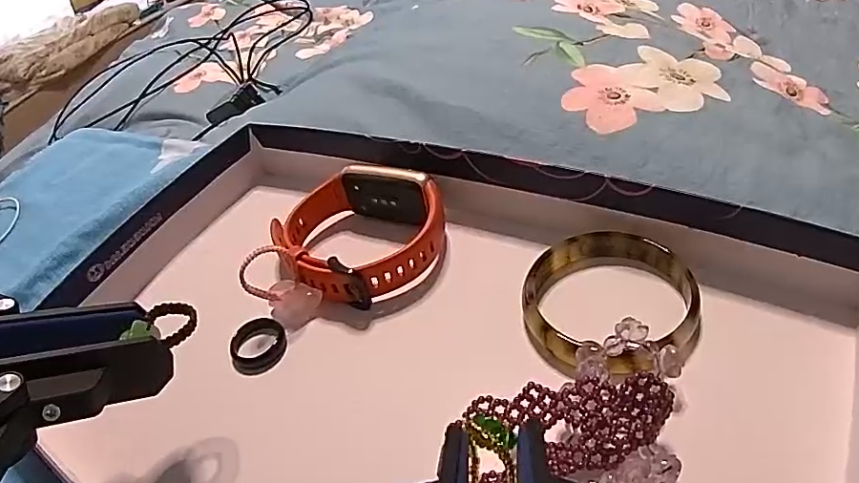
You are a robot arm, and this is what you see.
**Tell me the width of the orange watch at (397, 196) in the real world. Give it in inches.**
about 2.5 in

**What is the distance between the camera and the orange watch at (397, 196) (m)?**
about 0.238 m

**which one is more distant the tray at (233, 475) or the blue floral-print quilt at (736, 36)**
the blue floral-print quilt

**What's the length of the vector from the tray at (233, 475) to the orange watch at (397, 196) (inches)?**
about 5.0 in

